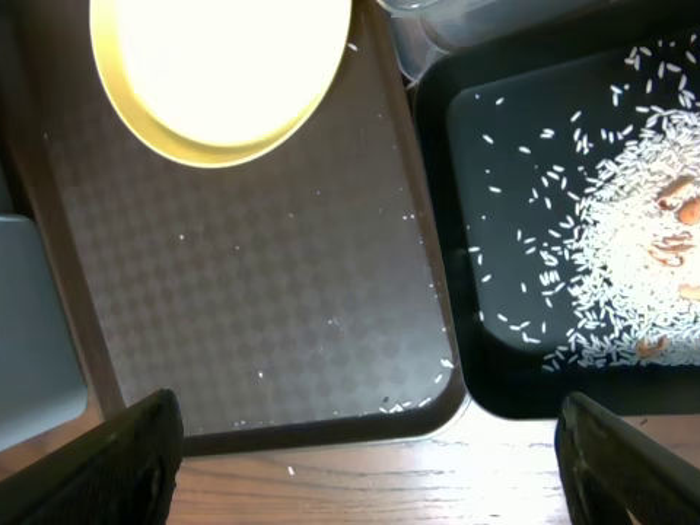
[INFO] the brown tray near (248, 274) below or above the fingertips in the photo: Above
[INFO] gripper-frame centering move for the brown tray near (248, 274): Left 80 mm, down 73 mm
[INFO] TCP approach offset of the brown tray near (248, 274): 219 mm
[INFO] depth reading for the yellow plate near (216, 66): 307 mm
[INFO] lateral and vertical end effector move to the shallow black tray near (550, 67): Right 97 mm, up 60 mm
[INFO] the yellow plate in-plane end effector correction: Left 97 mm, up 59 mm
